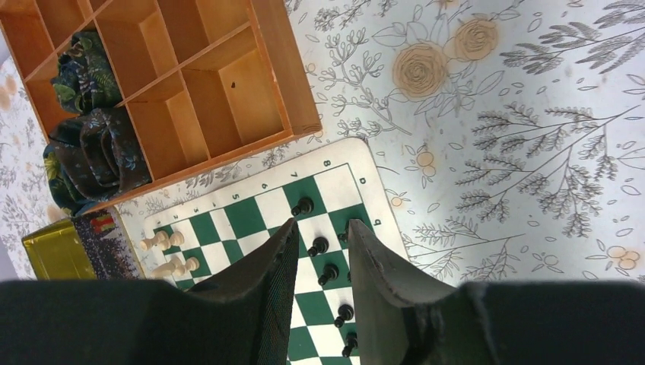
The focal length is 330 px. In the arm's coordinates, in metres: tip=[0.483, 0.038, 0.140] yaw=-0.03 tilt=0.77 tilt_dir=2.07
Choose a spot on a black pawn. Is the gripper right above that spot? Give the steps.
Black pawn: at (330, 270)
Going straight down, the gripper lands at: (398, 174)
Error right in the picture ≈ -0.059 m
Error up in the picture ≈ -0.095 m
Picture right, in the arm's axes = (cos(yaw), sin(yaw)) = (cos(-0.03), sin(-0.03)) = (1.000, -0.030)
Picture up, in the arm's axes = (-sin(yaw), cos(yaw)) = (0.030, 1.000)
Move = error right × picture right + error up × picture up = -0.059 × (1.000, -0.030) + (-0.095) × (0.030, 1.000) = (-0.062, -0.093) m
Target = tip + move = (0.483, 0.038) + (-0.062, -0.093) = (0.421, -0.055) m
Distance to move = √((-0.062)² + (-0.093)²) = 0.112 m
Lined up (within 0.02 m)? 0.112 ≥ 0.02, so no
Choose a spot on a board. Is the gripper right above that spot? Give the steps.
Board: at (227, 220)
Going straight down, the gripper lands at: (398, 174)
Error right in the picture ≈ -0.185 m
Error up in the picture ≈ -0.066 m
Picture right, in the arm's axes = (cos(yaw), sin(yaw)) = (cos(-0.03), sin(-0.03)) = (1.000, -0.030)
Picture up, in the arm's axes = (-sin(yaw), cos(yaw)) = (0.030, 1.000)
Move = error right × picture right + error up × picture up = -0.185 × (1.000, -0.030) + (-0.066) × (0.030, 1.000) = (-0.187, -0.060) m
Target = tip + move = (0.483, 0.038) + (-0.187, -0.060) = (0.296, -0.022) m
Distance to move = √((-0.187)² + (-0.060)²) = 0.196 m
Lined up (within 0.02 m)? 0.196 ≥ 0.02, so no
